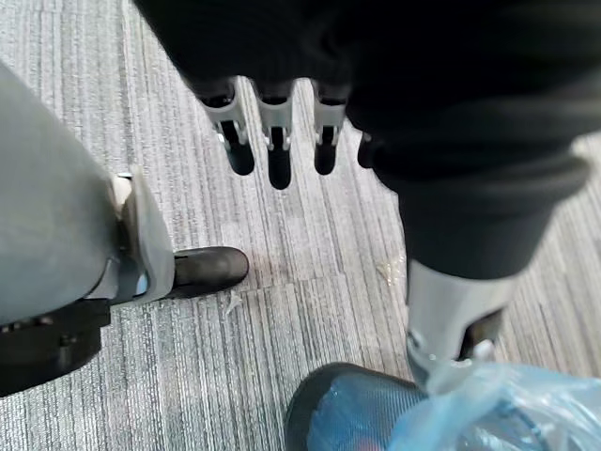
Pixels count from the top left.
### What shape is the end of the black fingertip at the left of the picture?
Rounded

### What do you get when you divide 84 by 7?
Dividing 84 by 7 gives 12.

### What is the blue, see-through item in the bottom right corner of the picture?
A plastic bag

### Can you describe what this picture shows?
Robot hands with black and grey fingers are above a grey striped carpet, with one near a dark container lined with a blue plastic bag.

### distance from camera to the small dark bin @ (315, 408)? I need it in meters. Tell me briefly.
Maybe 0.394 metres.

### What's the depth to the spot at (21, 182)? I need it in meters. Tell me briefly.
Around 0.094 metres.

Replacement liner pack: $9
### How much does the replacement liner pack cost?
$9

